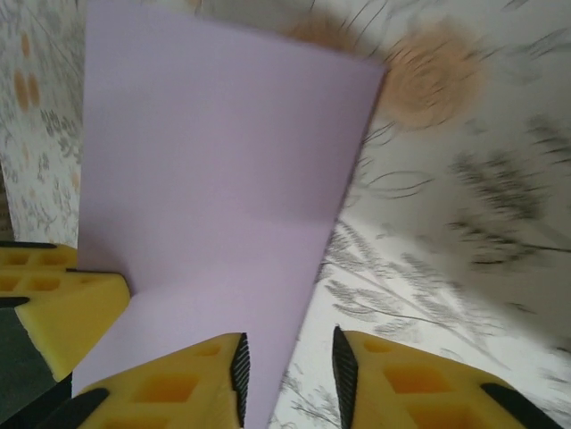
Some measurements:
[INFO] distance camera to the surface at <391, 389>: 6 centimeters
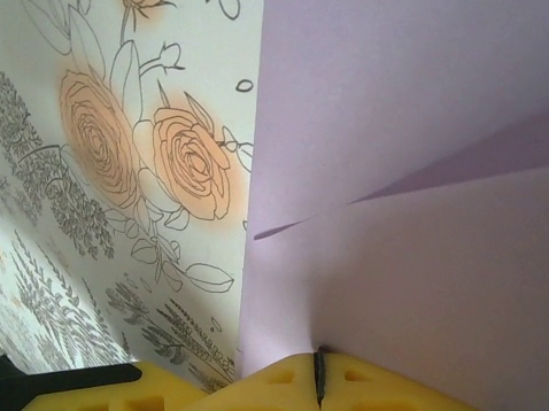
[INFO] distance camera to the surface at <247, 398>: 7 centimeters
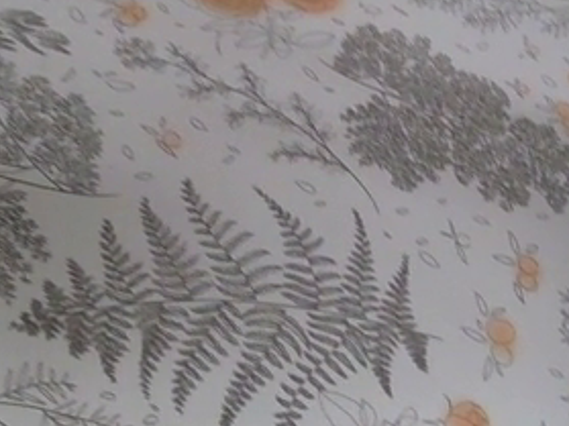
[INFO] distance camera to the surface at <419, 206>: 35 centimeters
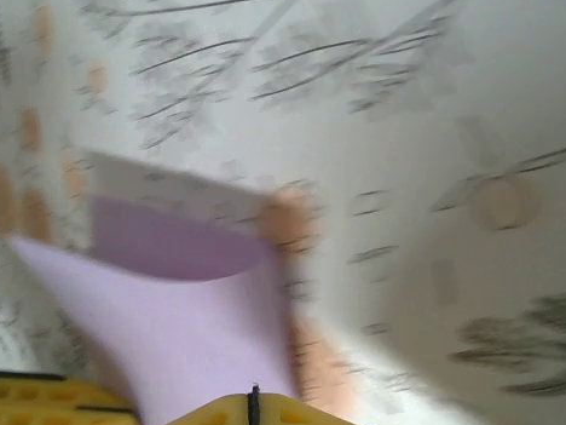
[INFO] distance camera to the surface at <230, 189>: 13 centimeters
